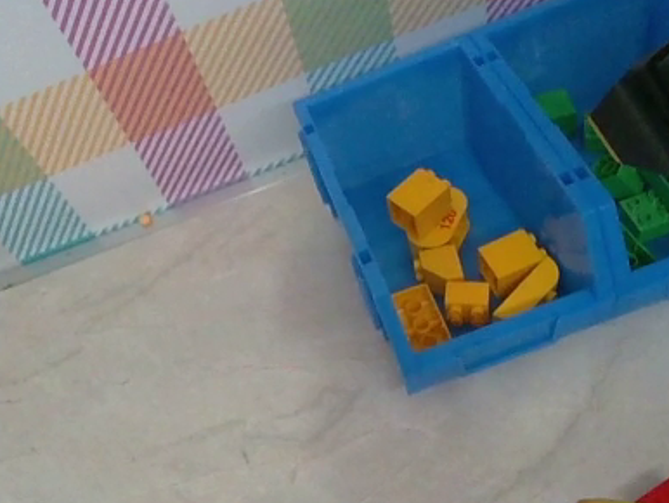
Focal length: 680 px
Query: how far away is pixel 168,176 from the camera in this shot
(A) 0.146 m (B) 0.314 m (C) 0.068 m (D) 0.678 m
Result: (D)
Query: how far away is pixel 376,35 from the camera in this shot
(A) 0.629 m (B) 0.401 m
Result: (A)
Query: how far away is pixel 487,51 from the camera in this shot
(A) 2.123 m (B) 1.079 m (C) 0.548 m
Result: (C)
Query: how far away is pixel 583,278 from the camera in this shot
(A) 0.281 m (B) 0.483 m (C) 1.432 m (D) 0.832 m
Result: (B)
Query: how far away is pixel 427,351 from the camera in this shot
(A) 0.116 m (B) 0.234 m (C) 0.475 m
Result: (C)
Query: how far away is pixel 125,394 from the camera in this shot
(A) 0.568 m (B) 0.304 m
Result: (A)
